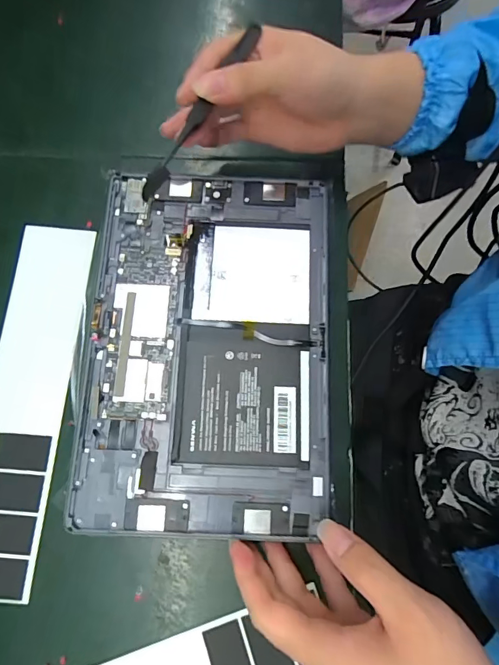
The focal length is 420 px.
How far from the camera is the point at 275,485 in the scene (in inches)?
10.98

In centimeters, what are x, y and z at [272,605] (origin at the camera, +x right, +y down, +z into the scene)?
(1.2, 14.3, 22.4)

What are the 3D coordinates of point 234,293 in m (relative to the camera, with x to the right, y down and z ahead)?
(-0.011, -0.028, 0.308)

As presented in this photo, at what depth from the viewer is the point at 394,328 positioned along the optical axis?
466 millimetres

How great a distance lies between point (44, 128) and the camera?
36.1 cm

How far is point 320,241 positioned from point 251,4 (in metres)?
0.266

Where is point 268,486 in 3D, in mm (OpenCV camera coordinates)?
(12, 101, 279)

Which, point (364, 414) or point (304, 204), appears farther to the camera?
point (364, 414)

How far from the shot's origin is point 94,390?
0.287 metres

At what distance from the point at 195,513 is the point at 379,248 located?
92.4cm

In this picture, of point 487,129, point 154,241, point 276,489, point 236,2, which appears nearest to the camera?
point 276,489

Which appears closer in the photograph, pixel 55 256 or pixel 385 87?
pixel 385 87

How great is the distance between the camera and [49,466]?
302mm

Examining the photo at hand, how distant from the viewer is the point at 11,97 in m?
0.358

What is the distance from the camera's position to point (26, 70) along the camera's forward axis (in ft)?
1.198

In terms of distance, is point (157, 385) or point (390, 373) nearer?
point (157, 385)

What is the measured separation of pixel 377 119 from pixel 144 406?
0.260 meters

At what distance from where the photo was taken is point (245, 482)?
279 millimetres

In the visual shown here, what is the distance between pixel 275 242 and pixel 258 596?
0.227m

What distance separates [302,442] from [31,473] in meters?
0.193

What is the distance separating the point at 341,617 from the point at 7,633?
0.214m

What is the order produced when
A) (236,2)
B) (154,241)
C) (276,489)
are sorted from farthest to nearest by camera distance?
(236,2) → (154,241) → (276,489)

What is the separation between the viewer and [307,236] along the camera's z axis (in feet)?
1.035
